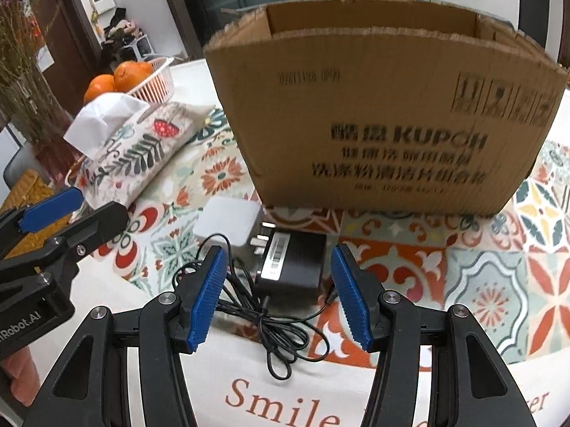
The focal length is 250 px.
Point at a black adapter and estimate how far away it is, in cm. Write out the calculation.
Pixel: (290, 271)
Opposite edges: (262, 262), (322, 270)
Span in pixels = sqrt((322 - 262)**2 + (270 - 262)**2) = 61 px
Physical span ~ 3.9 cm
Depth = focal length * physical span / span in pixels = 250 * 3.9 / 61 = 16.0 cm
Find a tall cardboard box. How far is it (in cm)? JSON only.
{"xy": [352, 102], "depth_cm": 12.5}
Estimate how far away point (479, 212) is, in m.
0.16
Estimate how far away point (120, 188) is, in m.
0.24
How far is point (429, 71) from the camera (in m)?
0.10
